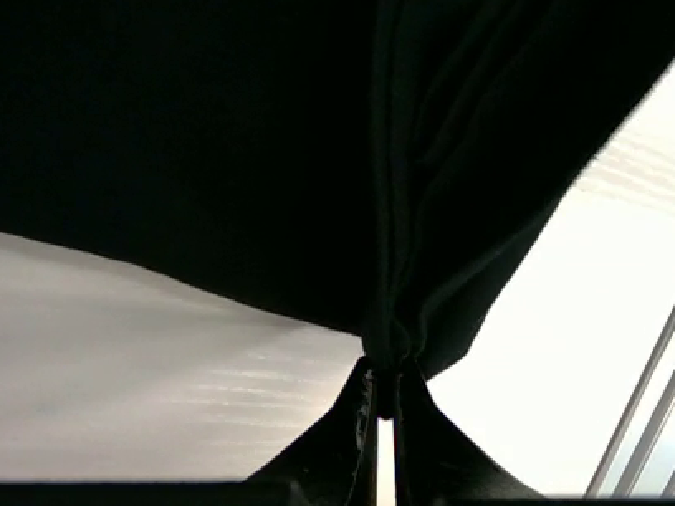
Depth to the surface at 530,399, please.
20.3 cm
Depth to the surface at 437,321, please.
15.7 cm
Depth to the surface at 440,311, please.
15.6 cm
